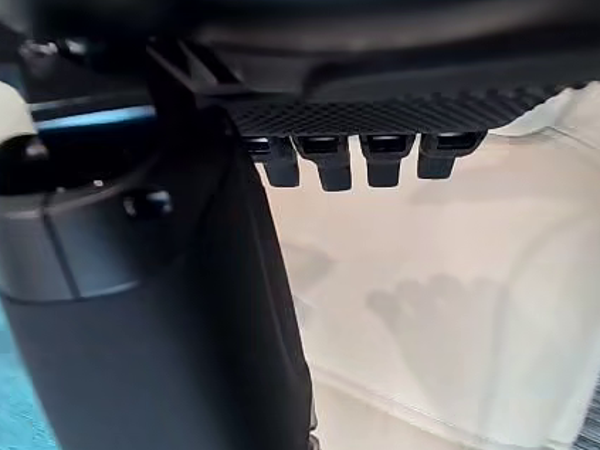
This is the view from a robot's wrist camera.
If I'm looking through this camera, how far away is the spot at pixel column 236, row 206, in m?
Seen from the camera, the spot at pixel column 236, row 206 lies at a depth of 0.060m.
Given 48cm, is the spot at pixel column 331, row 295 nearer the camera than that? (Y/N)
Y
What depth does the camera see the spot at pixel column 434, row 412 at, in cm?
The spot at pixel column 434, row 412 lies at roughly 25.1cm from the camera.
